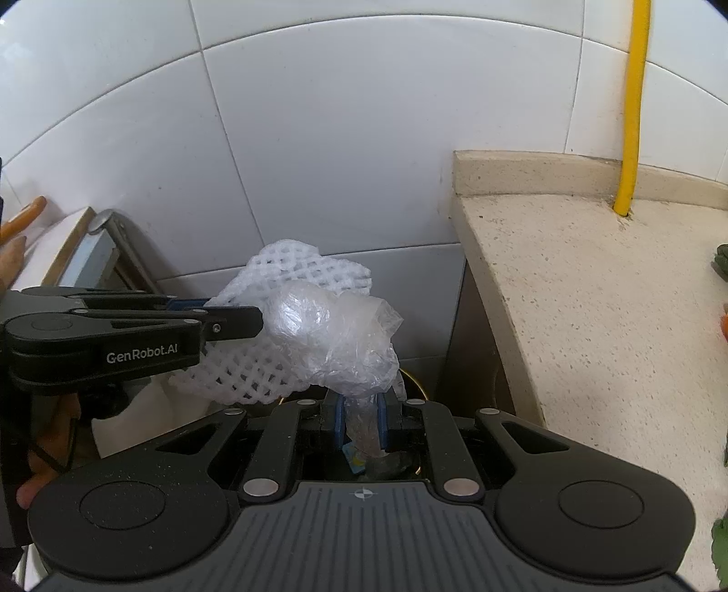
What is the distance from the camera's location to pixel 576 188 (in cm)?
29.1

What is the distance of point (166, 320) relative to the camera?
0.126 metres

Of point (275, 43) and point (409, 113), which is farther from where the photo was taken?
point (409, 113)

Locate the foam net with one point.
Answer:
(255, 364)

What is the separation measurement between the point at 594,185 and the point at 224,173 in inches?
14.95

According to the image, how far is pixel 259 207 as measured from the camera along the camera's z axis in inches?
12.82

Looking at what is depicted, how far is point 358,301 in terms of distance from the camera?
0.134 metres

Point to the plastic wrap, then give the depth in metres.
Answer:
(337, 337), 0.123 metres

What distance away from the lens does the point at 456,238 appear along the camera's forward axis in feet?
1.215

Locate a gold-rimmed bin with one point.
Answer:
(415,383)

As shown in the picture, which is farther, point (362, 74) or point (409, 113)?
point (409, 113)

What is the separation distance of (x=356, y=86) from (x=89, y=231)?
1.006ft

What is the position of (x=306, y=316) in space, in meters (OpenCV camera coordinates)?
(-0.022, 0.003, 0.128)

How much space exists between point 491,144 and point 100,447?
2.169 feet

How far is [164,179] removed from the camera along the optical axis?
0.927 feet

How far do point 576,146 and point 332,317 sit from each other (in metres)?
0.320

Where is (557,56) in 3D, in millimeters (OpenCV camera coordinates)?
(170, -223, 199)

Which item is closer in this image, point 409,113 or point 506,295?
point 506,295

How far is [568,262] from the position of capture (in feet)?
0.787

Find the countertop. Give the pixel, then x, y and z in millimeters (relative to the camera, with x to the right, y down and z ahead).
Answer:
(592, 296), at (173, -10, 216)

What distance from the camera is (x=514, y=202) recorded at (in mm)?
292
